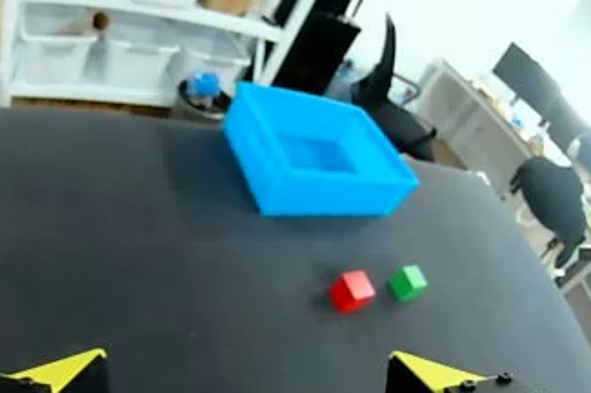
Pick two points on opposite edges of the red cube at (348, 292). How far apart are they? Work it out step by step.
Real span ≈ 4.5 cm
Opposite edges: (331, 301), (370, 281)
Span in pixels = √((370 − 331)² + (301 − 281)²) = 44 px
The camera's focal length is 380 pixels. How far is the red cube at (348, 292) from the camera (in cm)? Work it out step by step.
Distance = focal length × real span ÷ span in pixels = 380 × 4.5 ÷ 44 = 38.9 cm
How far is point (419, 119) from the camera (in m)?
1.664
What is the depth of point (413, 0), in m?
2.002
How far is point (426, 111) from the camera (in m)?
2.741
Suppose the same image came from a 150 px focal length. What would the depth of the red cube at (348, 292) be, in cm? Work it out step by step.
Distance = focal length × real span ÷ span in pixels = 150 × 4.5 ÷ 44 = 15.3 cm
